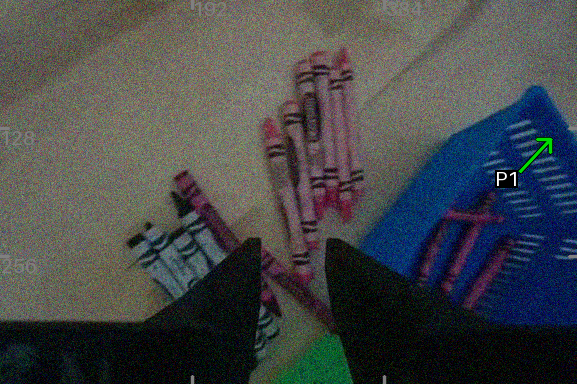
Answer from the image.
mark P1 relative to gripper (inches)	6.1 right, 0.7 up, 4.0 forward
